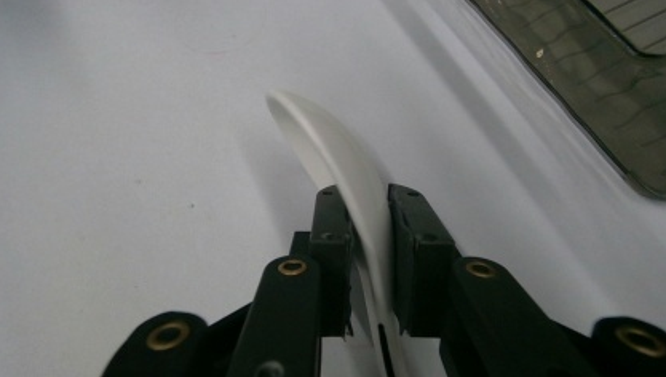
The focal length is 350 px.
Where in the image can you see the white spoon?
[337, 160]

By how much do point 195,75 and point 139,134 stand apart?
3.1cm

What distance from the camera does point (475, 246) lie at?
107mm

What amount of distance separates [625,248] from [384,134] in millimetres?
82

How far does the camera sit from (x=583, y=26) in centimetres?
10.5

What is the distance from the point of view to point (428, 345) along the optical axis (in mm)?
88

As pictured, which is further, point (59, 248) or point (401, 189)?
point (59, 248)

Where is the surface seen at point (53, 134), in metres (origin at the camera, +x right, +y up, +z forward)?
(-0.107, 0.020, 0.131)

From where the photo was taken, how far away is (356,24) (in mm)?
141

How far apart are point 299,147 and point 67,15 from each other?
13.3 centimetres

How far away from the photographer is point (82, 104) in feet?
0.44

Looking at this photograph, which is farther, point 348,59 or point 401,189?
point 348,59

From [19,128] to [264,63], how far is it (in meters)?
0.10

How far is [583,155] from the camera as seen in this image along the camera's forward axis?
4.59 inches

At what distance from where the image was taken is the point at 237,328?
0.06 meters

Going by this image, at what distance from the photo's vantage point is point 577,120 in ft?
0.40

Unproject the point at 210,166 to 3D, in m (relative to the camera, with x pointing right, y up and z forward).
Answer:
(-0.043, 0.008, 0.122)

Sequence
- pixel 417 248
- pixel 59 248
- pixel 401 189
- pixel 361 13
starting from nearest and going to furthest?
pixel 417 248 → pixel 401 189 → pixel 59 248 → pixel 361 13
